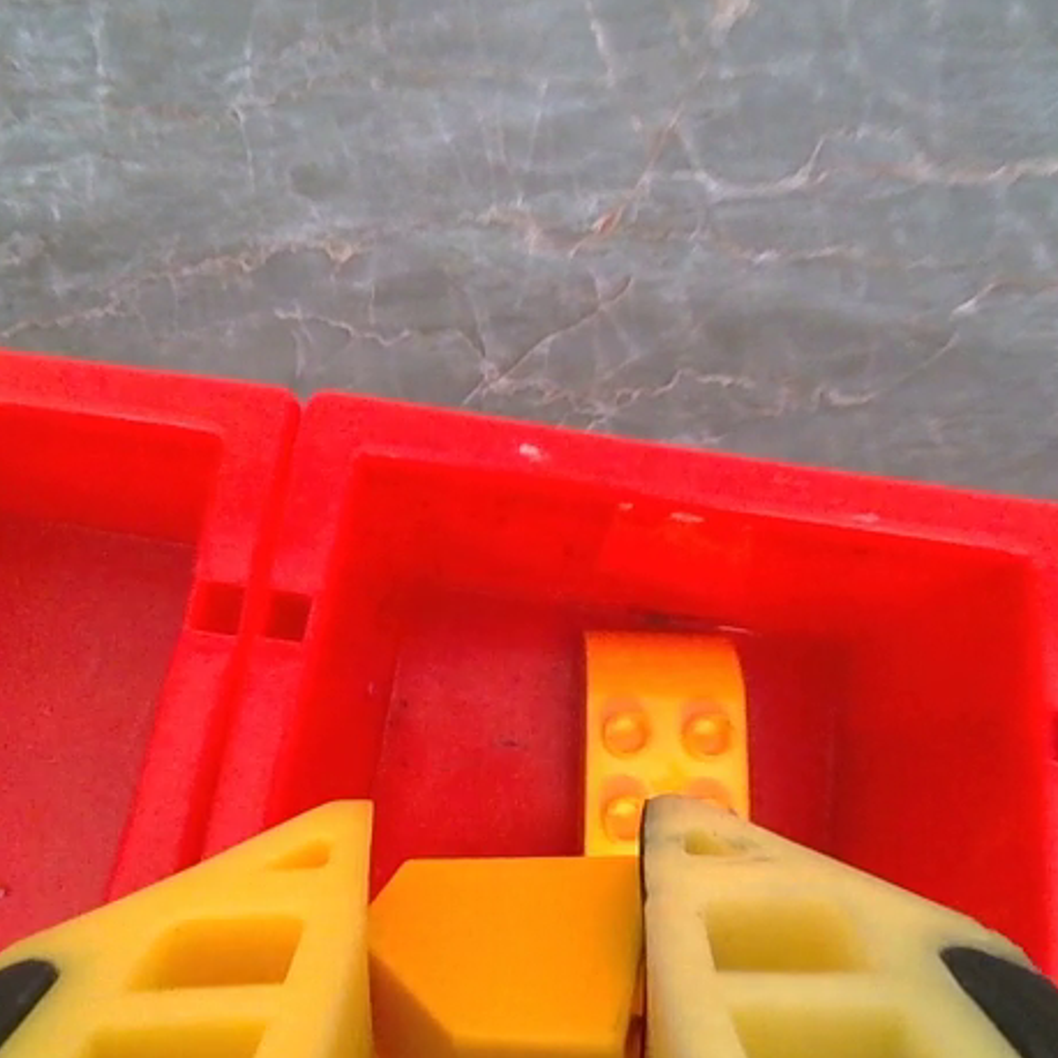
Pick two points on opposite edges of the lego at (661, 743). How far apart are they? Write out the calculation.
Actual size ≈ 3.2 cm
Opposite edges: (585, 743), (747, 743)
Apparent size = 747 - 585 = 162 px
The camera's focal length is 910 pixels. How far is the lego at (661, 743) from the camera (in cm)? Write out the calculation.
Distance = focal length · actual size / apparent size = 910 · 3.2 / 162 = 18.0 cm
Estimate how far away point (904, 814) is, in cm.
16.3
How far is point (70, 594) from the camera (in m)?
0.204
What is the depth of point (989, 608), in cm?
14.0
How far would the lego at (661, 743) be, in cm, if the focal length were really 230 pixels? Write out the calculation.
Distance = focal length · actual size / apparent size = 230 · 3.2 / 162 = 4.5 cm
